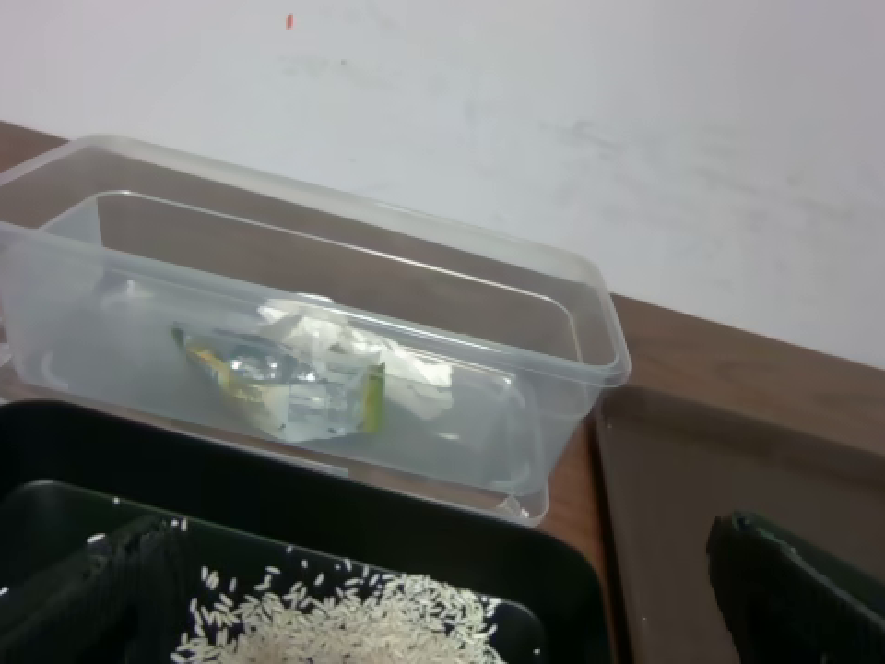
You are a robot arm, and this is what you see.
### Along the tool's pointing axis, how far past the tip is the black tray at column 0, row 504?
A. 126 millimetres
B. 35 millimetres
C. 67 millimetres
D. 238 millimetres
A

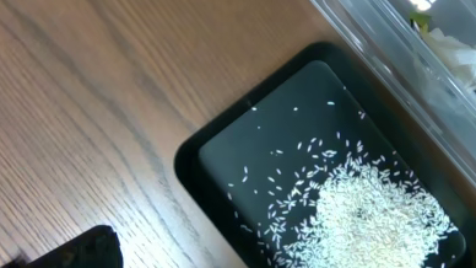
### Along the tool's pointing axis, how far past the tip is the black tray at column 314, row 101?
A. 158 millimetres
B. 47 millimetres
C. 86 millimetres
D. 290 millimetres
D

